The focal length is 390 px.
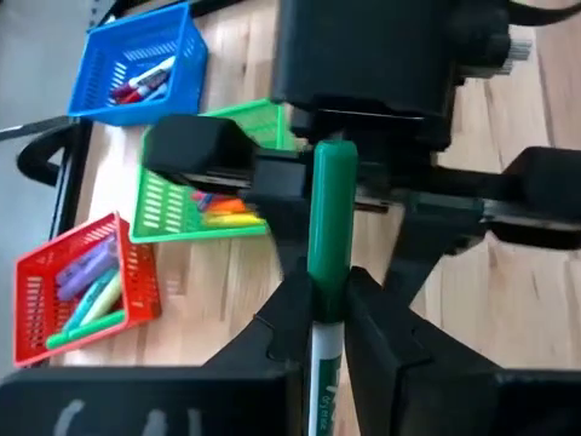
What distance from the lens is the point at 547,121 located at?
0.277m

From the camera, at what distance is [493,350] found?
25.6 cm

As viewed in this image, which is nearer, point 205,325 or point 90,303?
point 205,325

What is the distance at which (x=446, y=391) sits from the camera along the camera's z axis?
4.6 cm

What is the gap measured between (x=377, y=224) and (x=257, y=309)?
4.96 inches

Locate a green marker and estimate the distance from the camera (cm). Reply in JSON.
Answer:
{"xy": [333, 207], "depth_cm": 8.6}

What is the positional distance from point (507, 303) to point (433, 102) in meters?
0.216

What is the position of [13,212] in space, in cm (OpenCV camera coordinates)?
(-140.1, -2.7, 199.2)

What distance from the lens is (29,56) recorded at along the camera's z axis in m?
2.308

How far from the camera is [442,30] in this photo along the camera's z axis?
0.302 ft

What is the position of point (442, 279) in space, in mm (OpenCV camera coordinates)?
(110, 44, 281)

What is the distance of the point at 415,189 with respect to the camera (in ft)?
0.478

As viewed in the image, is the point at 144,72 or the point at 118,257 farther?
the point at 144,72

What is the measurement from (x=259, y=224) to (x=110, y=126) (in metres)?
0.268

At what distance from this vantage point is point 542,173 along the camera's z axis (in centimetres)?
12.4

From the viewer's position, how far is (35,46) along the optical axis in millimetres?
2309

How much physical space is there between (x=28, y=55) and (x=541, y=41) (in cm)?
278.9

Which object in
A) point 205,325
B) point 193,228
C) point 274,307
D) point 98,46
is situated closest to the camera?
point 274,307

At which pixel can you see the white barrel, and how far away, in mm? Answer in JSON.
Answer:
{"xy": [326, 344], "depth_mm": 93}
